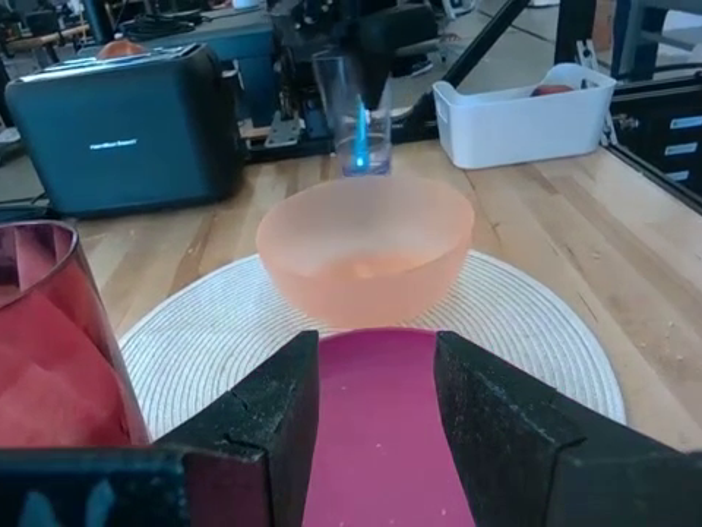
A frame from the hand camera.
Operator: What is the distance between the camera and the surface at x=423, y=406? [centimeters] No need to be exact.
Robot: Roughly 30 centimeters from the viewpoint.
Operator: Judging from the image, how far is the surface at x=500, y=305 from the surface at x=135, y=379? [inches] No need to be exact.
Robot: roughly 11 inches
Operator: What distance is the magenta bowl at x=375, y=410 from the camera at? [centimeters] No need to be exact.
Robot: I'd say 30 centimeters.
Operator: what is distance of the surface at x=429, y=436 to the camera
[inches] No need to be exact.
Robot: Looks like 11 inches.
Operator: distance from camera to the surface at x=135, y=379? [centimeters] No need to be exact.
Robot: Approximately 35 centimeters.
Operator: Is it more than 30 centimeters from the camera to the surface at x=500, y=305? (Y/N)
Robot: Y
